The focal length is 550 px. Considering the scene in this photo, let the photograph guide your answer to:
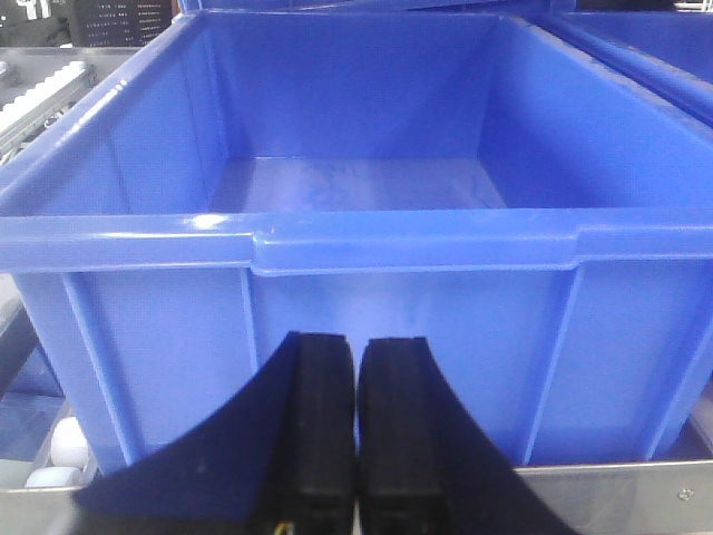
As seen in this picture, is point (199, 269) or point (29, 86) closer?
point (199, 269)

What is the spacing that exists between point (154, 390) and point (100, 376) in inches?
1.03

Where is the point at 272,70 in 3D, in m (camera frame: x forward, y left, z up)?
(0.622, 0.079, 0.194)

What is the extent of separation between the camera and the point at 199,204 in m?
0.531

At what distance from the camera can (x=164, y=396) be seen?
26.6 centimetres

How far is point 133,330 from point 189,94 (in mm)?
321

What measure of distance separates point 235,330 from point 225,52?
45.0cm

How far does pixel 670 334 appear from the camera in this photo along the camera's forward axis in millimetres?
261

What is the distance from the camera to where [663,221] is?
220 mm

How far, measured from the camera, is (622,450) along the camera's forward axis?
0.307 meters

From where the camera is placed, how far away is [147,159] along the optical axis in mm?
387

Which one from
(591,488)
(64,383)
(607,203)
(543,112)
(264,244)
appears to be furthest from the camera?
(543,112)

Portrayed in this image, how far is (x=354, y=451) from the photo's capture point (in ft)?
0.264

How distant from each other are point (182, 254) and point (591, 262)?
0.167m

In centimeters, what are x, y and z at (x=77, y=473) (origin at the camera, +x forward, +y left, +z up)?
(33.0, 15.8, -13.8)

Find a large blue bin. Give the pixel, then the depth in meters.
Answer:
(369,239), 0.209 meters

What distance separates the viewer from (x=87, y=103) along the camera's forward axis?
320mm

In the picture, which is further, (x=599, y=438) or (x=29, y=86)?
(x=29, y=86)
